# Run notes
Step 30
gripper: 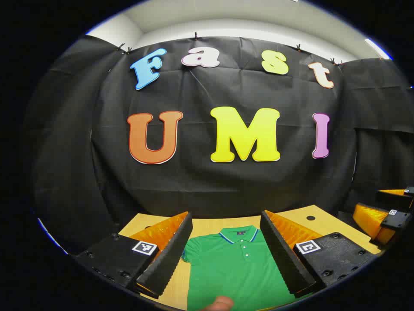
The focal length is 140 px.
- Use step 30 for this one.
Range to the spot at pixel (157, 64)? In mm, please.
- About 642 mm
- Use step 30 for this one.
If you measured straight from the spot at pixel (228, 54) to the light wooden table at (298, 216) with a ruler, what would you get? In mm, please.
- About 1172 mm
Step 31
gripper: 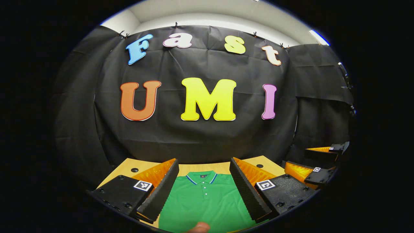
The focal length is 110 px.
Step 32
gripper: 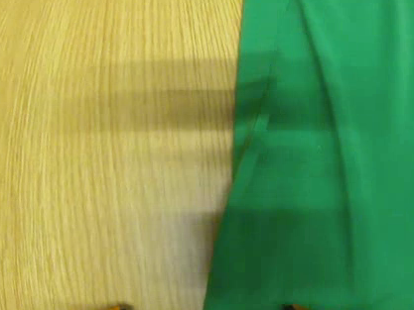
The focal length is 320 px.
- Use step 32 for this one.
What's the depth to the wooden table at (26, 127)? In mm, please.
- About 172 mm
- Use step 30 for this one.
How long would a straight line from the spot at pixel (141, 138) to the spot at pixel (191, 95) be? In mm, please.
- About 366 mm
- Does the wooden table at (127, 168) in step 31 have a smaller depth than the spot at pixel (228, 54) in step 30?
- Yes
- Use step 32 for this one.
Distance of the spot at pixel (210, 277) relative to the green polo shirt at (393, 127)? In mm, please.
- About 146 mm
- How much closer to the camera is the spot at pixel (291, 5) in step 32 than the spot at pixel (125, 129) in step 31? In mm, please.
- 364 mm
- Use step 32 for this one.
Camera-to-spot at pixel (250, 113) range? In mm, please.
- About 175 mm
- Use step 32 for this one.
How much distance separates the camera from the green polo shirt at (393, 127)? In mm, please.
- About 170 mm
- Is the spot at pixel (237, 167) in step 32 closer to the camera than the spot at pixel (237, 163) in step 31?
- No
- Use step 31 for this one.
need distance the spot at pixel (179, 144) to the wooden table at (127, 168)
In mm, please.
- About 408 mm
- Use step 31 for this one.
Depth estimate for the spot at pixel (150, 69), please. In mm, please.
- About 575 mm
